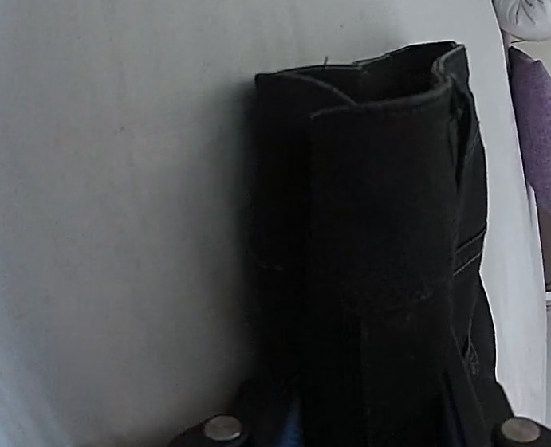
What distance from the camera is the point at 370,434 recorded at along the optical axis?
8.6 centimetres

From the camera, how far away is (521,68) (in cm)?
96.1

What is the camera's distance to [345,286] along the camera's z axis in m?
0.084

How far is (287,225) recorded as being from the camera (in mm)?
100

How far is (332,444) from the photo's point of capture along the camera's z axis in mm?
91

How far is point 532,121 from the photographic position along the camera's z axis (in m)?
0.961

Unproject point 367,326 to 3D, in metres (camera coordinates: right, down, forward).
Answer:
(0.016, 0.018, 0.084)

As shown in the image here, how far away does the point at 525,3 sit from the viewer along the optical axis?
2.419 ft

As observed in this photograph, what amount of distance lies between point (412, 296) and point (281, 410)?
0.033 m

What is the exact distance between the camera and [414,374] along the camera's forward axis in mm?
86

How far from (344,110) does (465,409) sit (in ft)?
0.187

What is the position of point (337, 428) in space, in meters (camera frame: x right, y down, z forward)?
(0.011, 0.040, 0.090)

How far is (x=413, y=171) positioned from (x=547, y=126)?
106.0cm

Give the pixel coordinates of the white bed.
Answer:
[53,17]
